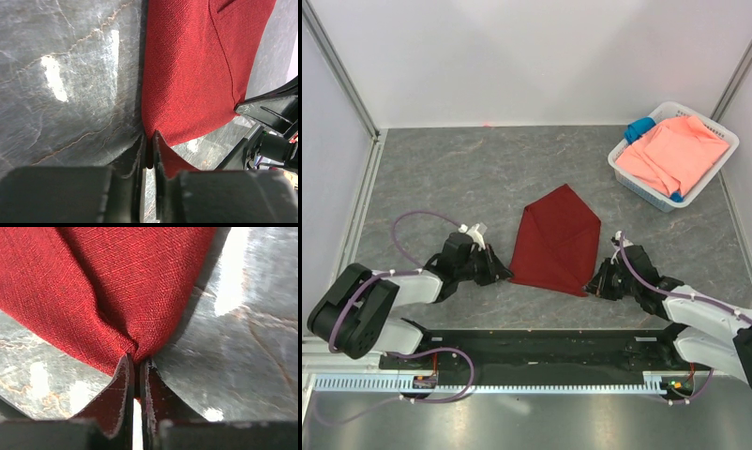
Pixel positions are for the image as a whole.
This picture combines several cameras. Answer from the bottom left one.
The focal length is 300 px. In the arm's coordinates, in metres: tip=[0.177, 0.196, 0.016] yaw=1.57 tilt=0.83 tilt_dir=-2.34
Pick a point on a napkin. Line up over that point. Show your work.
Napkin: pixel (91, 237)
Spot straight below the gripper: (143, 362)
Offset right in the image ≈ -0.027 m
Offset up in the image ≈ 0.060 m
Image right, in the arm's axes = (cos(yaw), sin(yaw)) = (cos(1.57), sin(1.57)) = (0.001, 1.000)
Image up, in the arm's axes = (-sin(yaw), cos(yaw)) = (-1.000, 0.001)
Move = offset right × image right + offset up × image up = -0.027 × (0.001, 1.000) + 0.060 × (-1.000, 0.001) = (-0.060, -0.027) m
Goal = tip + move = (0.177, 0.196) + (-0.060, -0.027) = (0.117, 0.169) m
Distance to move = √((-0.060)² + (-0.027)²) = 0.066 m
Lined up to begin with (within 0.02 m)? 0.066 ≥ 0.02, so no
